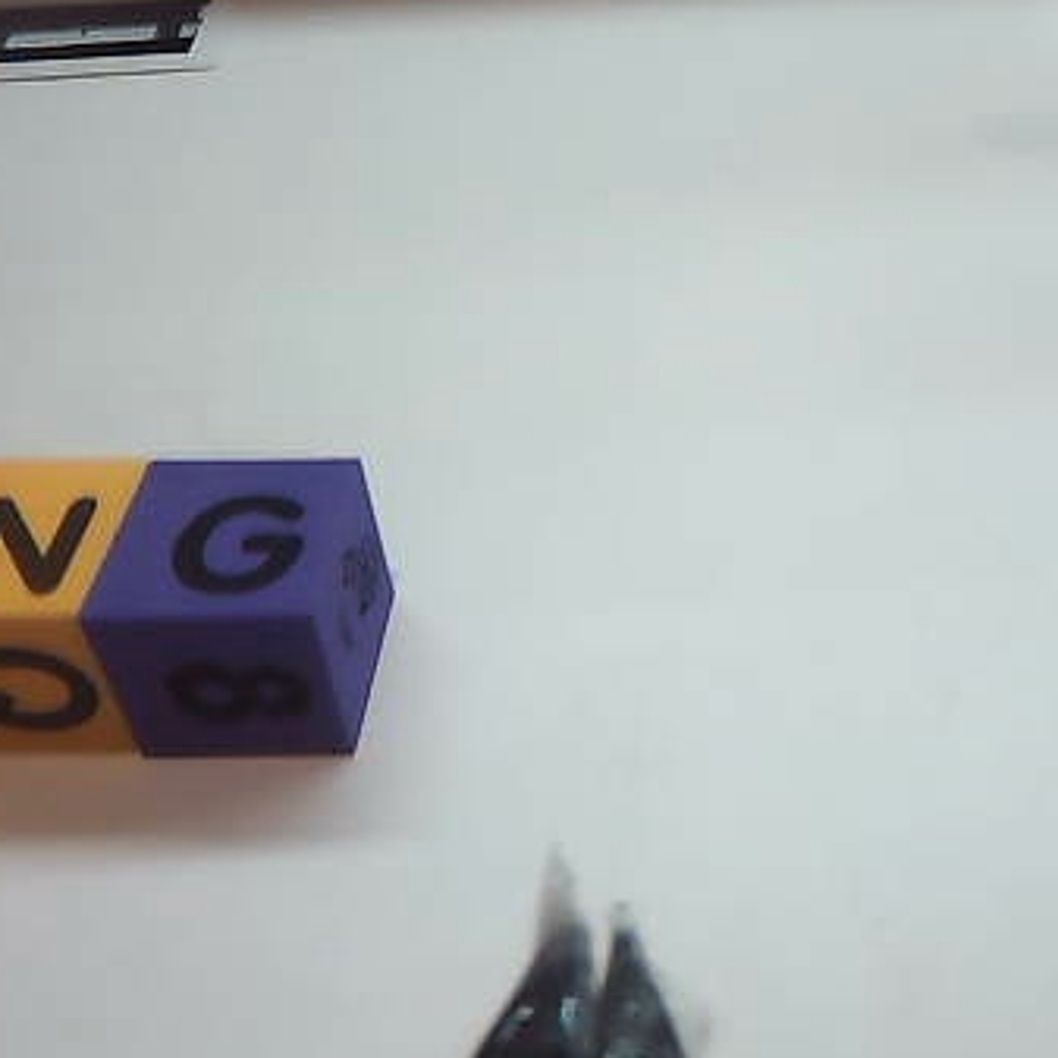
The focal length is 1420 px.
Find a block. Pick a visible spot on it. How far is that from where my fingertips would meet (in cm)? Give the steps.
Where the fingertips would meet: at (594, 966), depth: about 9.6 cm
Block: at (240, 604), depth: about 31.5 cm
Forward = object depth - fingertip depth = 31.5 - 9.6 = 21.9 cm
Right of the fingertips: about -9.8 cm
Down from the fingertips: about 0.6 cm
Straight-line distance = sqrt(forward^2 + right^2 + down^2) = sqrt(21.9^2 + (-9.8)^2 + 0.6^2) = 24.0 cm
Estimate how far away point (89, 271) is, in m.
0.502
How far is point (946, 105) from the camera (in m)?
0.588
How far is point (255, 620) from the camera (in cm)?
31.3
